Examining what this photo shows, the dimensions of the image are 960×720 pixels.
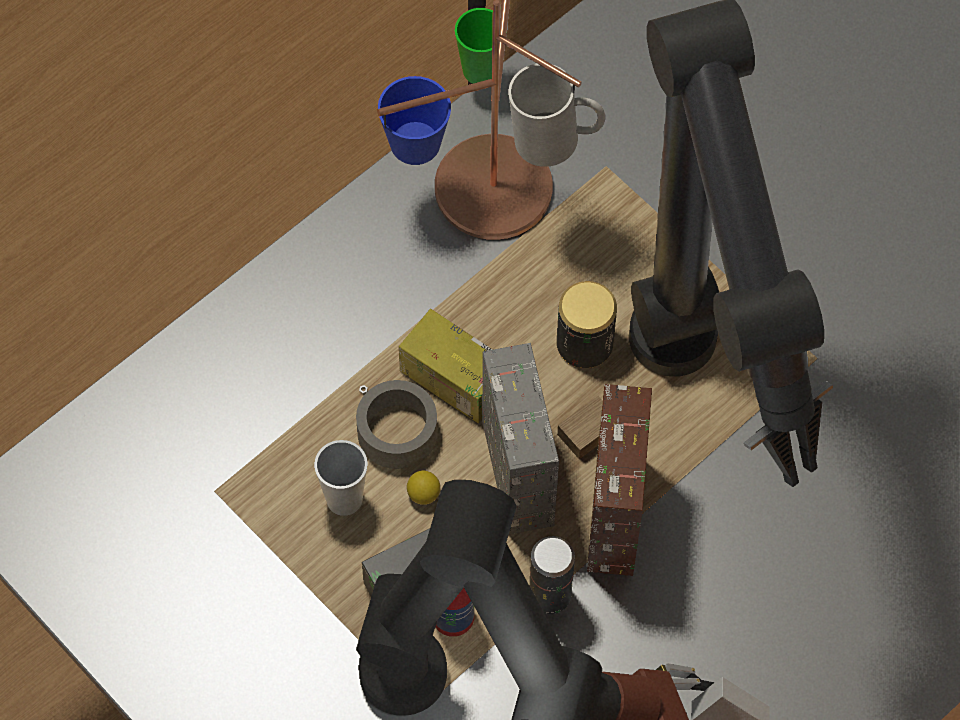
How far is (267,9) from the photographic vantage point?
4748 mm

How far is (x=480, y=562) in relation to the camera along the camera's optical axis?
2.920 meters

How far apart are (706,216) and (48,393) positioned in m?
1.480

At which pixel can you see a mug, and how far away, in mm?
(547, 116), 3367 mm

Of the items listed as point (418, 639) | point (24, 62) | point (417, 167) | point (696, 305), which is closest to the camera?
point (418, 639)

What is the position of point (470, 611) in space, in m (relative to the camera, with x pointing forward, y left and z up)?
(3.407, 0.012, -0.307)

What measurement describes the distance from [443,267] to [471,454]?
273 mm

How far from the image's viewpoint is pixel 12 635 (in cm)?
425.3

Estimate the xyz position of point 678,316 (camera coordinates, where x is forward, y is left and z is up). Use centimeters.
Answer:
(350.9, -24.9, 5.5)

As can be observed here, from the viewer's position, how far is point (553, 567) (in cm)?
335.2

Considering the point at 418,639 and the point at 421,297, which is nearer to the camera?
the point at 418,639

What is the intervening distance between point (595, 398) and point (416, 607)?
0.545 meters

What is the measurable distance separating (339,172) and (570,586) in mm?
1373

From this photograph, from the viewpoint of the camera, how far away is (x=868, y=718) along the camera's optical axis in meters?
3.413

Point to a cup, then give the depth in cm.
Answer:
(342, 475), 352.2 cm

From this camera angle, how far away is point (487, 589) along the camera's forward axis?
2.965 meters

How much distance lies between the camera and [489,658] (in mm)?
3445

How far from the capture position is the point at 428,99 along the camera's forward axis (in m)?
3.453

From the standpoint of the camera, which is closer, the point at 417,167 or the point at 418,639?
the point at 418,639
